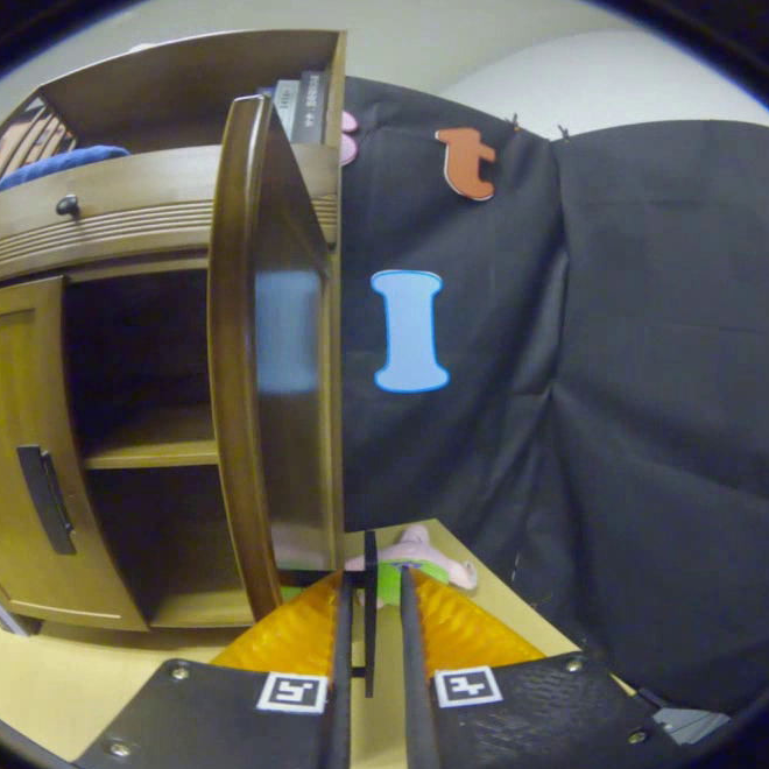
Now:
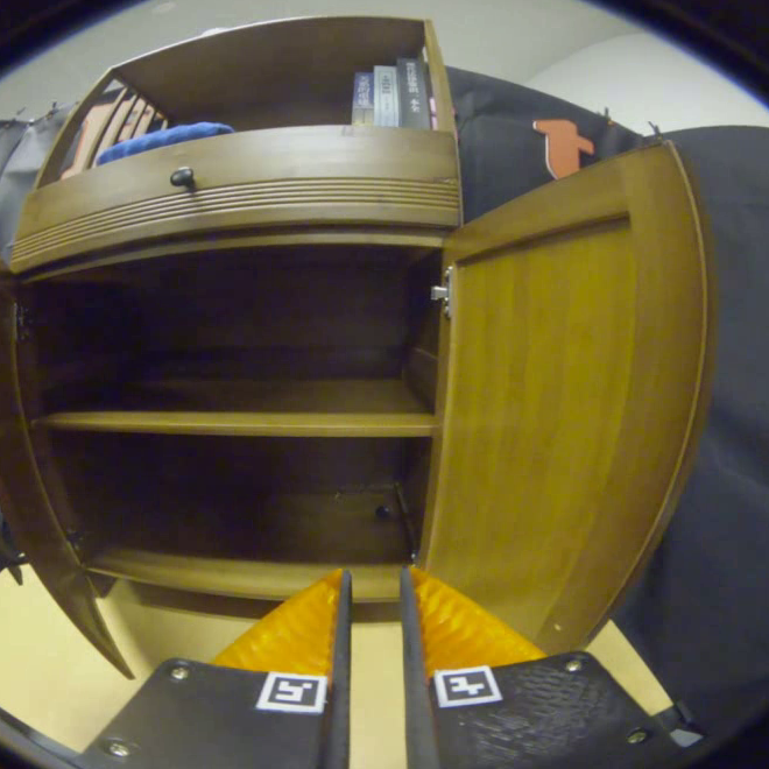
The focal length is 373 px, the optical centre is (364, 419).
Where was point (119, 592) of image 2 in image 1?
[53, 635]
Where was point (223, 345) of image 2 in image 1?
[117, 375]
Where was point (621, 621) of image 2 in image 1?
[555, 613]
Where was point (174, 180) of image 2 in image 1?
[60, 208]
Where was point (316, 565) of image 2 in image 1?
[233, 594]
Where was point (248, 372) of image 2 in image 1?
[144, 401]
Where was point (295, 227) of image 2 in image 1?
[174, 253]
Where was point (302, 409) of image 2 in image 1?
[193, 439]
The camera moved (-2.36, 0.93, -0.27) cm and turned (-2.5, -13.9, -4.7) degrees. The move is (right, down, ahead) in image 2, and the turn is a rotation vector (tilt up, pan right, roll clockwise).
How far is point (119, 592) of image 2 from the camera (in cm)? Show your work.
Match in image 1: (53, 635)
Lens distortion: too large to triangulate
Depth by eye ≈ 48.9 cm
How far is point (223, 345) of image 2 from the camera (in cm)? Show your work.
Match in image 1: (117, 375)
Lens distortion: too large to triangulate
Depth by eye ≈ 63.6 cm
